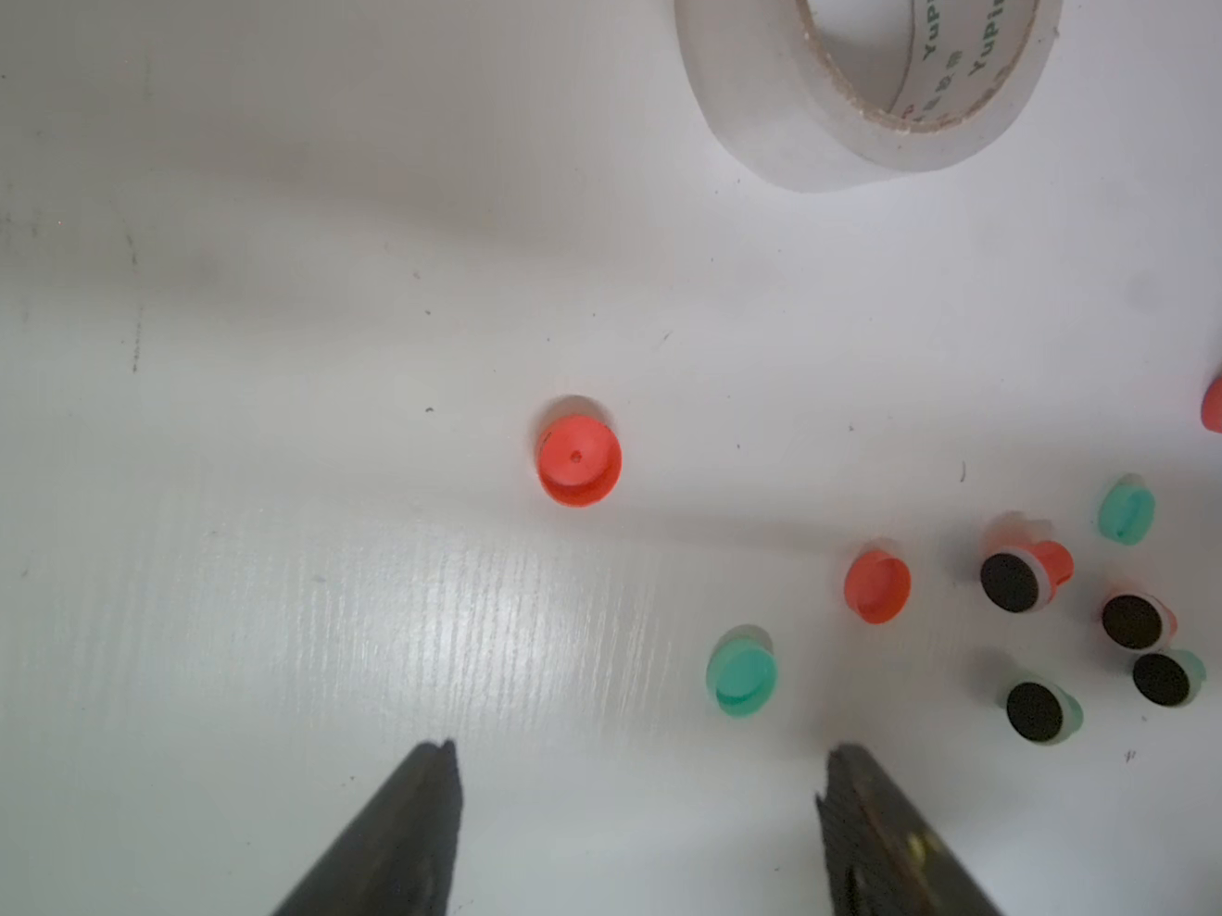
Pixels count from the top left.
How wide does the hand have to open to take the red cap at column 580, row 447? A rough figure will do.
3 cm
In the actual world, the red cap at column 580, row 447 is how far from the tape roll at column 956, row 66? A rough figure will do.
16 cm
